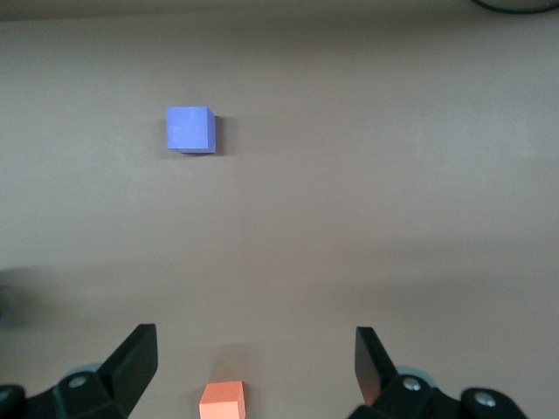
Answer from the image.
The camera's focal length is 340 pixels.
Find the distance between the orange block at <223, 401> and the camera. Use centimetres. 52.3
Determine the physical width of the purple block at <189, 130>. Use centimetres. 7.4
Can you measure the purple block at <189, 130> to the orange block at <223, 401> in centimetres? 41.6
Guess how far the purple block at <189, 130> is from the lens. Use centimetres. 48.5
